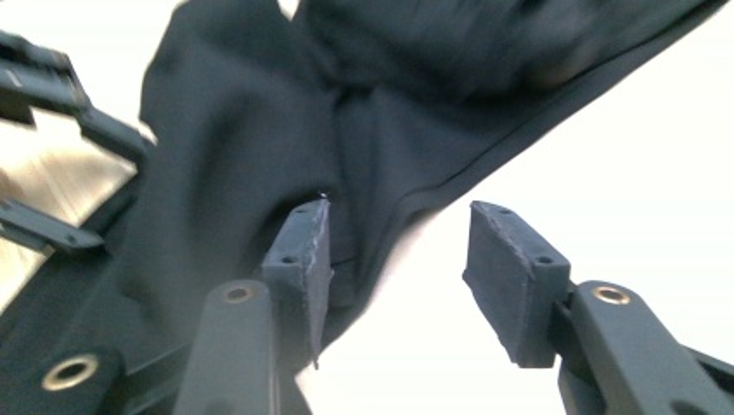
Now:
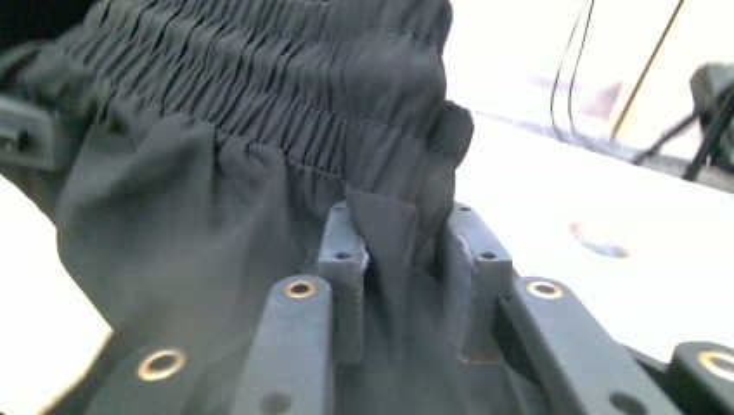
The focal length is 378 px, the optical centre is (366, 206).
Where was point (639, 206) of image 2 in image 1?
out of view
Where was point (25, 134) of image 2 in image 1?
moved
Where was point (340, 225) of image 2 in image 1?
moved
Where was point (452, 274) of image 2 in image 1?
on the gripper
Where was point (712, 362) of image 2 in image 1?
on the gripper
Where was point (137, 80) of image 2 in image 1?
out of view
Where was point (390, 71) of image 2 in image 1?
out of view
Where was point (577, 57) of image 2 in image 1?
out of view
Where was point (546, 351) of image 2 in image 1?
on the gripper
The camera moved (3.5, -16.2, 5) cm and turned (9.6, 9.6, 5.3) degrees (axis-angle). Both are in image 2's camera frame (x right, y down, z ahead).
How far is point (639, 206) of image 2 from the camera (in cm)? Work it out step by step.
Same point in image 1: out of view, so can't triangulate
Estimated depth ≈ 29.0 cm
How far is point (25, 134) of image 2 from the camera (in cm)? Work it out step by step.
Same point in image 1: it moved, so can't triangulate
Estimated depth ≈ 12.3 cm
